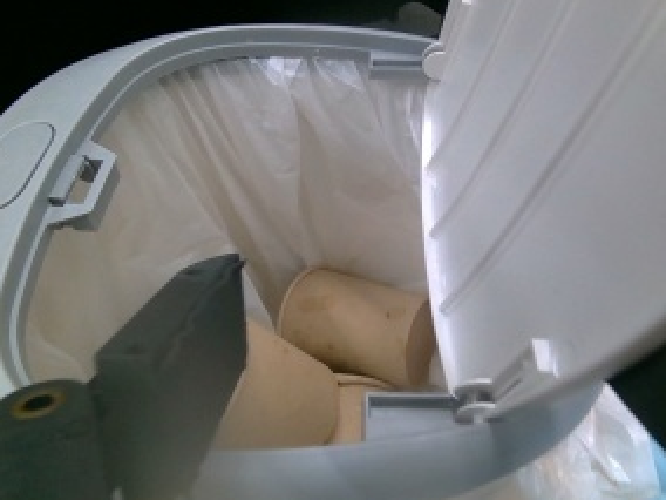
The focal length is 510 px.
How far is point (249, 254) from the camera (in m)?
0.304
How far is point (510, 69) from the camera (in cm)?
14.7
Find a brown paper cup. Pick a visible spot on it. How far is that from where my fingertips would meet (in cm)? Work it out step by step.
Where the fingertips would meet: pixel (414, 282), depth ≈ 11.2 cm
Brown paper cup: pixel (359, 322), depth ≈ 29.3 cm
Forward = object depth - fingertip depth = 29.3 - 11.2 = 18.1 cm
Right of the fingertips ≈ -1.7 cm
Down from the fingertips ≈ 3.4 cm
Distance = √(forward² + right² + down²) = √(18.1² + (-1.7)² + 3.4²) = 18.5 cm
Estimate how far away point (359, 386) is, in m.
0.286
